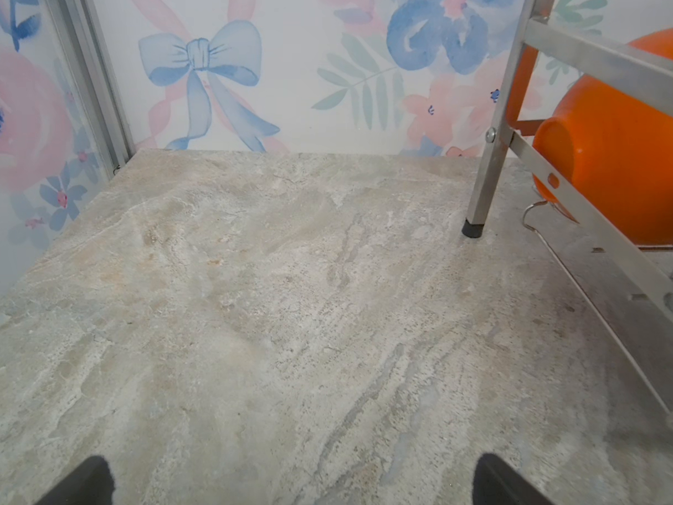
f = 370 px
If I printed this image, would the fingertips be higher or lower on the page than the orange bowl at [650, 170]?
lower
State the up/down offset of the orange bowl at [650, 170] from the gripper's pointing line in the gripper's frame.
1.6 inches up
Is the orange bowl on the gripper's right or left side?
right
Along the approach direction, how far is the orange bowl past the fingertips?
approximately 5.2 inches
